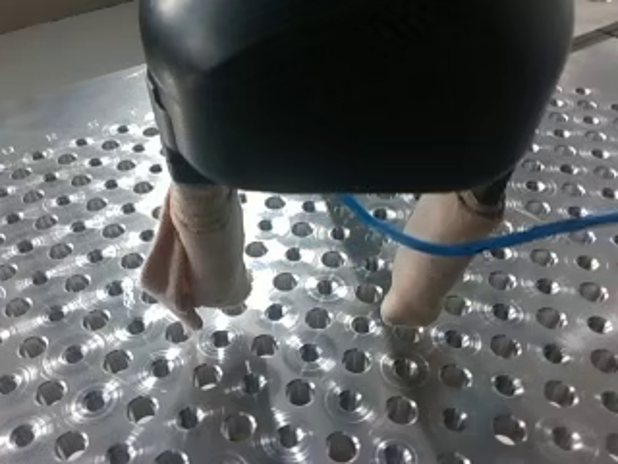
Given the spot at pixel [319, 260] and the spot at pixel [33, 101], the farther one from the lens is the spot at pixel [33, 101].
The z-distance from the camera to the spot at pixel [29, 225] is 0.225 m.
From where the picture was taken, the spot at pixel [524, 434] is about 0.155 m away.
